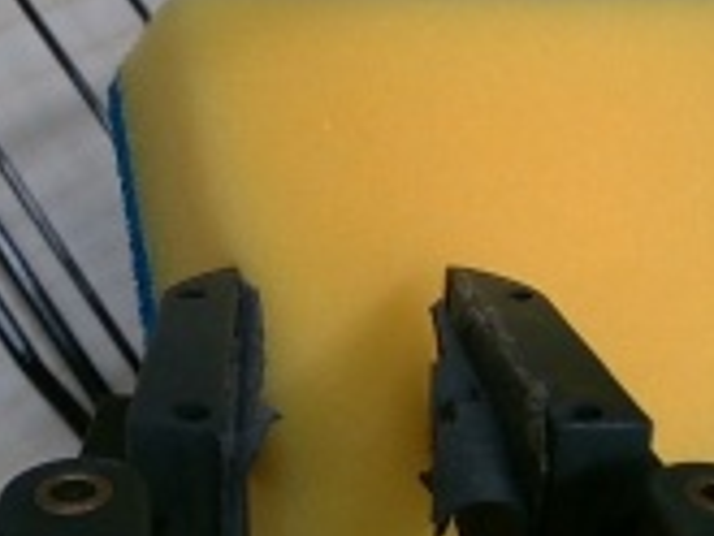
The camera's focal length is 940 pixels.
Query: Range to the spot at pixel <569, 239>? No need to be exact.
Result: roughly 134 millimeters
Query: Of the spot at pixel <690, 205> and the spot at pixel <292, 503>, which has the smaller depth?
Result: the spot at pixel <292, 503>
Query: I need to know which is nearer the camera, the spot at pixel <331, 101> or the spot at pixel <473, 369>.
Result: the spot at pixel <473, 369>
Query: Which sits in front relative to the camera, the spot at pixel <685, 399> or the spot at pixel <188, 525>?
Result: the spot at pixel <188, 525>
